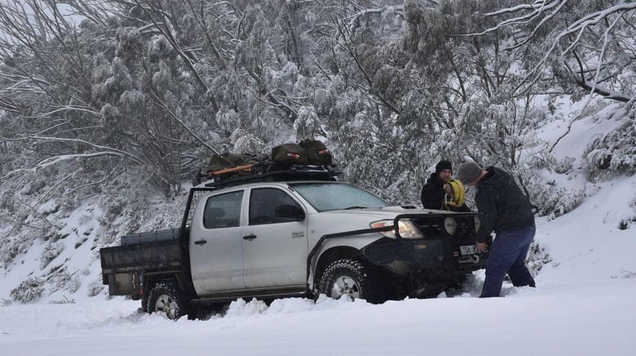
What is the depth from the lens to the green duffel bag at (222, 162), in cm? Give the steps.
Edge pixels: (207, 169), (232, 164)
True span across the line of sight ≈ 31.5 cm
Span in pixels = sqrt((232 - 207)^2 + (169 - 164)^2) = 25 px
Focal length ≈ 1220 px
Distance = focal length * true span / span in pixels = 1220 * 31.5 / 25 = 1537.2 cm
